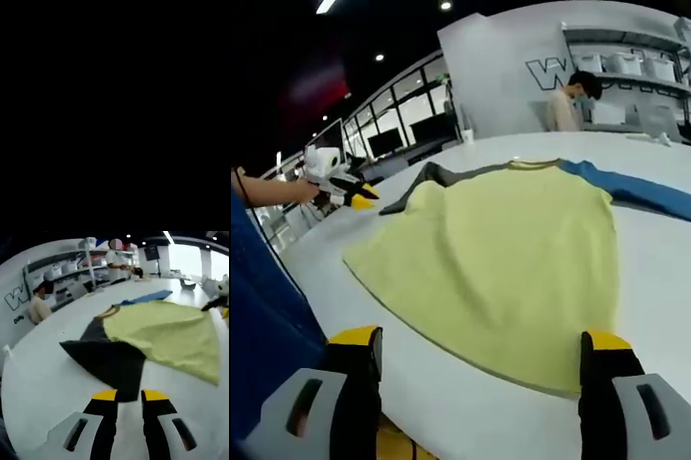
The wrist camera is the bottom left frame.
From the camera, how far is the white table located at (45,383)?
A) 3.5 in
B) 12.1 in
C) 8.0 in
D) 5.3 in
C)
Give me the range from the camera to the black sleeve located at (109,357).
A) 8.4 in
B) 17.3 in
A)
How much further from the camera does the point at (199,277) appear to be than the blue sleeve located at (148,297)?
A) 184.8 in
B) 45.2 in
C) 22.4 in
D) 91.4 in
D)
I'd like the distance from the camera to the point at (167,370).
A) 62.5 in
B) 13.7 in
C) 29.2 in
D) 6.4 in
D)
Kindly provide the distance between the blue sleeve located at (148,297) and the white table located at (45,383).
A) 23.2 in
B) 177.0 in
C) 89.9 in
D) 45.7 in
A)
